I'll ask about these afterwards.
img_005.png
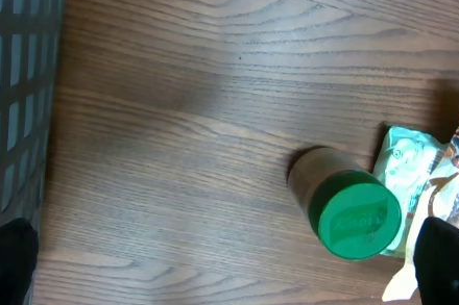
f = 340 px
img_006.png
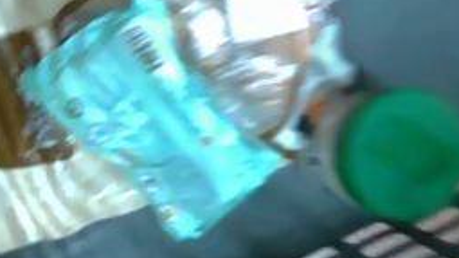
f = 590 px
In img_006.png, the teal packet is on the left.
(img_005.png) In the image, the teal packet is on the right.
